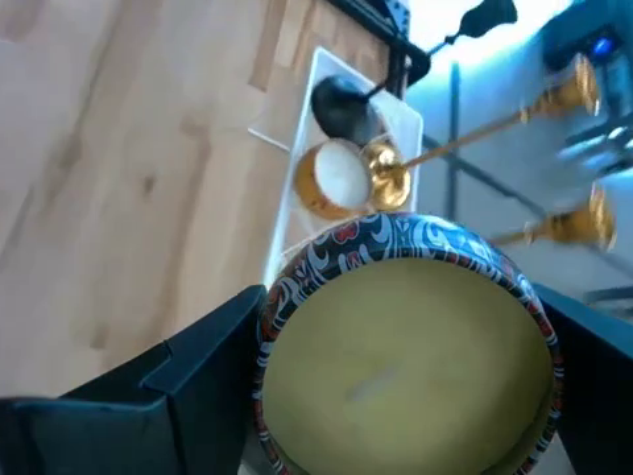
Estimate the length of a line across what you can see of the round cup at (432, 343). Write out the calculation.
Physical size ≈ 5.8 cm
Edges: (260, 343), (557, 343)
Apparent size = 557 - 260 = 297 px
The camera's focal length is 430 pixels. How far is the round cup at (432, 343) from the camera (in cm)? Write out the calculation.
Depth = focal length · physical size / apparent size = 430 · 5.8 / 297 = 8.4 cm
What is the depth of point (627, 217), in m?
3.223
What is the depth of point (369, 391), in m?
0.089
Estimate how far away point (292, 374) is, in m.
0.084
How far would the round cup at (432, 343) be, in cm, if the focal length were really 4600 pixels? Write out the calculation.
Depth = focal length · physical size / apparent size = 4600 · 5.8 / 297 = 89.8 cm
